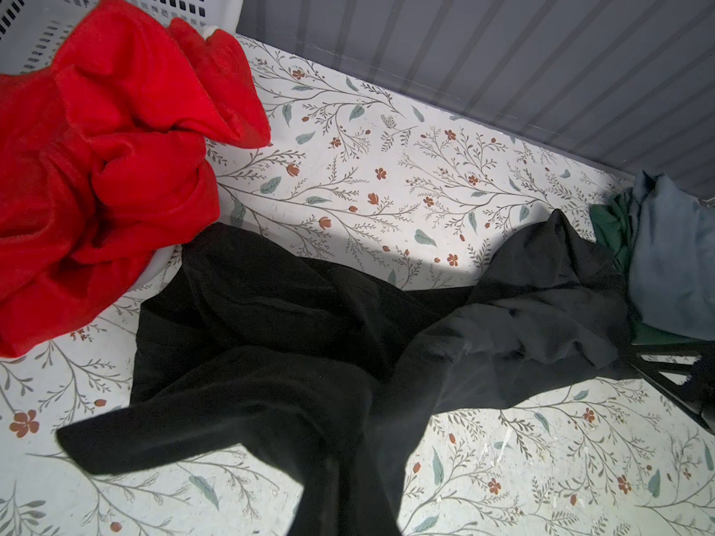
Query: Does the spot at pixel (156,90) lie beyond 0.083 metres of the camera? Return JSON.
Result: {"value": true}
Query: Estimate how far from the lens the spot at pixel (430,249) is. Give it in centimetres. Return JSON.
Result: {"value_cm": 39.1}
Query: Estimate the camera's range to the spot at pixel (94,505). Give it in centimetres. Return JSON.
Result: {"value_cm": 22.0}
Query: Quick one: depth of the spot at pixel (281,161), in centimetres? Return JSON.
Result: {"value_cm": 36.3}
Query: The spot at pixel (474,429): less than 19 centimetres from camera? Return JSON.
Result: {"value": false}
